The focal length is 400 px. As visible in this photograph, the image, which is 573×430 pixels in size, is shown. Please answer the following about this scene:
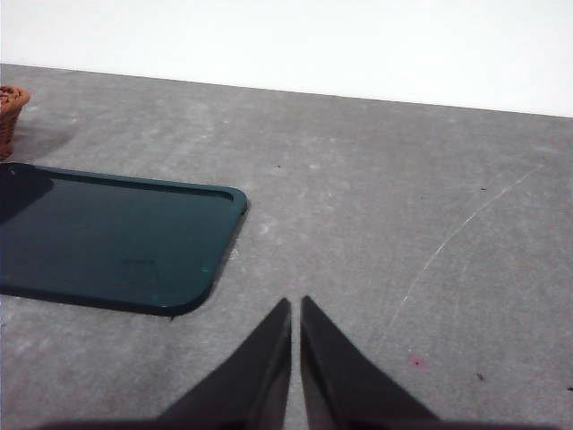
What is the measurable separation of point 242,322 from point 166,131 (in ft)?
1.114

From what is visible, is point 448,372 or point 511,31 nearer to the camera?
point 448,372

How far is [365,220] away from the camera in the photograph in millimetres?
378

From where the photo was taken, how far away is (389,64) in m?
0.654

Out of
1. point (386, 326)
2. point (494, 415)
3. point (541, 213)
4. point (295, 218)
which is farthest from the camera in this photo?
point (541, 213)

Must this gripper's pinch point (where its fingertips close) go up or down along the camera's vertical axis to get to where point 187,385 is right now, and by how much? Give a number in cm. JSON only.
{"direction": "down", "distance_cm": 6.7}

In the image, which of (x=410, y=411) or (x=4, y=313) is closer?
(x=410, y=411)

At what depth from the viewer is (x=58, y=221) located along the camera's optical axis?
34.5 centimetres

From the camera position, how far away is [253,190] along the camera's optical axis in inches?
16.25

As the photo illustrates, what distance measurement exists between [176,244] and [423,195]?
25.4cm

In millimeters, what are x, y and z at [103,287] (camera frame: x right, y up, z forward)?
(-133, -51, 283)

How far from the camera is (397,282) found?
30.9 centimetres

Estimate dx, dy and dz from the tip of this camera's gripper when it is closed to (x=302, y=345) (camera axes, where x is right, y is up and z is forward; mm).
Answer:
(1, -5, -15)

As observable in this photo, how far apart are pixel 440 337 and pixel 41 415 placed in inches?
9.27

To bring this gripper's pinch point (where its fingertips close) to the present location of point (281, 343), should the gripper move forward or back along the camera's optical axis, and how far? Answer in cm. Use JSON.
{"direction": "back", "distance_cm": 3.0}

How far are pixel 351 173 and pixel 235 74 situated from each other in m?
0.349

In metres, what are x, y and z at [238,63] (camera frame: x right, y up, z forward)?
(-0.093, 0.255, 0.684)

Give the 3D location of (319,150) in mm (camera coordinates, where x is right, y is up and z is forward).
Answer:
(32, 79, 502)

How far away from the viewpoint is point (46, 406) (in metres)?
0.213

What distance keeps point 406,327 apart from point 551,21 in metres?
0.570

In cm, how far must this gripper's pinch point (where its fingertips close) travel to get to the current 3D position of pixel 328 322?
2.2

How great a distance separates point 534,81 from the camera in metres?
0.638

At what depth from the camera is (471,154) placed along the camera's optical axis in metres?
0.517

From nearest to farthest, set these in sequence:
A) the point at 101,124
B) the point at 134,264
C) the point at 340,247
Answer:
the point at 134,264 < the point at 340,247 < the point at 101,124

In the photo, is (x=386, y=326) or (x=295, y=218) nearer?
(x=386, y=326)

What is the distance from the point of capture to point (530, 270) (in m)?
0.331

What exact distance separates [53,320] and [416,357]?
23.2 cm
